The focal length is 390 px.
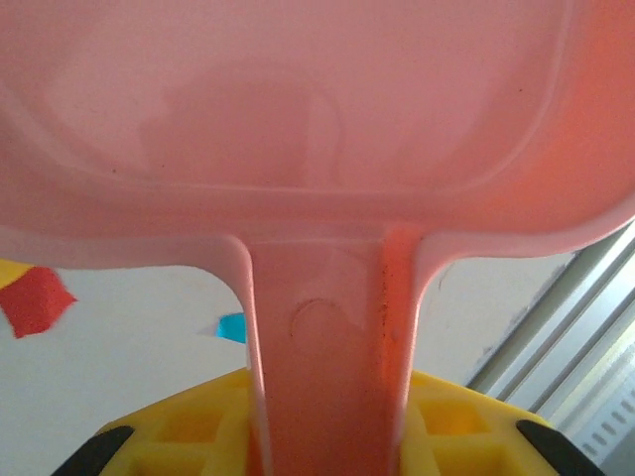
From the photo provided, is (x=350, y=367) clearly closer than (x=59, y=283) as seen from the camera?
Yes

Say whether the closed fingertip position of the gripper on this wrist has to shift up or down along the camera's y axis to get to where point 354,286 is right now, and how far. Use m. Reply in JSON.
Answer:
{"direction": "up", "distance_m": 0.027}

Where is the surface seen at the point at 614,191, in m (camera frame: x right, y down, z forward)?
(0.050, -0.008, 0.065)

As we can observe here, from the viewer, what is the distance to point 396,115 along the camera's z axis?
86 millimetres

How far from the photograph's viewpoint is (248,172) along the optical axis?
8.4cm

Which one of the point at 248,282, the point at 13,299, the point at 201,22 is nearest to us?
the point at 248,282

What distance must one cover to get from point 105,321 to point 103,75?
0.187 metres

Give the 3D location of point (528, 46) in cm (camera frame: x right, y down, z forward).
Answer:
(4.6, -4.2, 8.5)

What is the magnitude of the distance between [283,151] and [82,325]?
0.661ft

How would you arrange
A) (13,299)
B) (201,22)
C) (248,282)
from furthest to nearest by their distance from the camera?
(13,299) > (201,22) > (248,282)

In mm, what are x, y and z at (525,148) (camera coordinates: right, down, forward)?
(46, -20, 86)

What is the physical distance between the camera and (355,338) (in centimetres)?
6.1

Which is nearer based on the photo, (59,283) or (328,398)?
(328,398)

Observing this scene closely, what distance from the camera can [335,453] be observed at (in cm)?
6.4

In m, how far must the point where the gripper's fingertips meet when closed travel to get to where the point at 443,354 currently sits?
0.197

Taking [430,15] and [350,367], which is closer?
[350,367]

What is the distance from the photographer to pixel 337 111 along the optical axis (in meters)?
0.085

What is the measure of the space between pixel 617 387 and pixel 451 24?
0.336 metres

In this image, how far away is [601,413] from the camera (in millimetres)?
300

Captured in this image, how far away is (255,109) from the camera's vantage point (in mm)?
83

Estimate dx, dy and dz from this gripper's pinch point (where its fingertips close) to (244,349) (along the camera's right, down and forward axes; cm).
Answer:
(-4.7, 3.5, 14.9)

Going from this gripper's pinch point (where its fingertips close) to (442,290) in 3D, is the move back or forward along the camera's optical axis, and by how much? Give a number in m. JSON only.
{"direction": "forward", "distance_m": 0.163}

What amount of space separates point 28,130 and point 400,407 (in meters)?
0.086

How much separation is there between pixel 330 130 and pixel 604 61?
56 mm

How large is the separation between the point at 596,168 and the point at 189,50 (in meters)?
0.082

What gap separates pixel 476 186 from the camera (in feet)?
0.272

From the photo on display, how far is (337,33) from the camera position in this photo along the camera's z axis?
8.1cm
